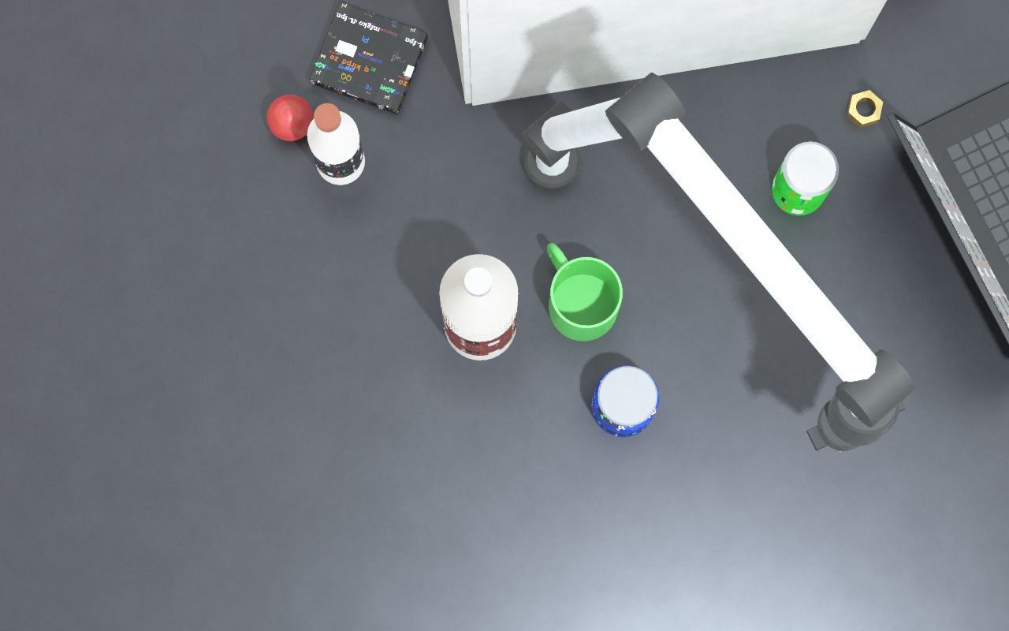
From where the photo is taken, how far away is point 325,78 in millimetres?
2893

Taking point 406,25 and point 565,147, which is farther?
point 406,25

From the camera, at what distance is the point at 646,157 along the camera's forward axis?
9.518ft

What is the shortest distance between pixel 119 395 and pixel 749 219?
0.940m

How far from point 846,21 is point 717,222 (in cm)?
64.2

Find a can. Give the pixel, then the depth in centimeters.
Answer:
[805,178], 277.3 centimeters

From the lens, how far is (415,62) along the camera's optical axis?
2897 millimetres

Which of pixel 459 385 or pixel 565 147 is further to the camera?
pixel 459 385

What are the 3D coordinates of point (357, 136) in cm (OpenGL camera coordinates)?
(-17.2, 21.0, -276.1)

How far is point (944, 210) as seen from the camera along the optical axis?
8.782 feet

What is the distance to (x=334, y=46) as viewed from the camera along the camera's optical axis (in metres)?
2.900

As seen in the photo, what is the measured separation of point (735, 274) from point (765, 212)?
0.085m

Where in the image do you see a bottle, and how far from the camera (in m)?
(479,306), 2.594 m

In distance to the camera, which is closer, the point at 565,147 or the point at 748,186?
the point at 565,147

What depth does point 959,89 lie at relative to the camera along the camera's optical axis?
2.916 m

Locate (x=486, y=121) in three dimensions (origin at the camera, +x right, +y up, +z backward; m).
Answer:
(-0.022, 0.238, -2.908)

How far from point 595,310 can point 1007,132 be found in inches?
21.72

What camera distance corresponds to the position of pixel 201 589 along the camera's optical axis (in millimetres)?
2818

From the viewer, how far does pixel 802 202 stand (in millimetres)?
2809
